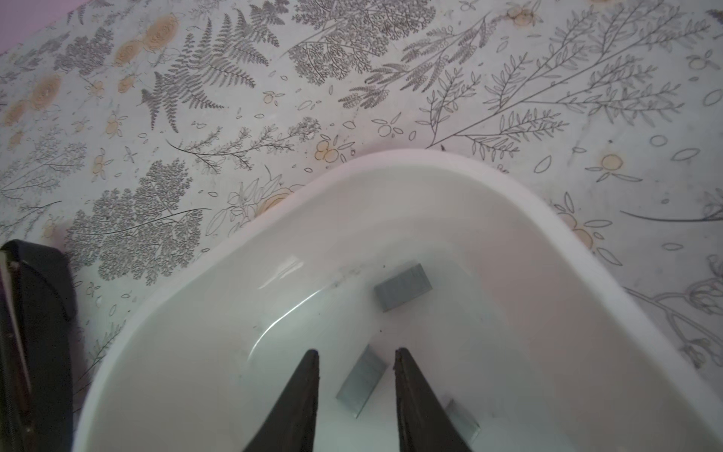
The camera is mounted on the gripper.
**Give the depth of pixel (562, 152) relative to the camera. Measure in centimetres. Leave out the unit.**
13.2

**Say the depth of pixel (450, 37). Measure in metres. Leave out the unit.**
0.166

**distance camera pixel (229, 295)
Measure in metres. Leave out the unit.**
0.104

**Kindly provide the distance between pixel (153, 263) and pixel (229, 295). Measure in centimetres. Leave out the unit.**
11.6

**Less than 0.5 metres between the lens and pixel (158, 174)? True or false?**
true

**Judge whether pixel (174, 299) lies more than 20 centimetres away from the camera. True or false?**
false

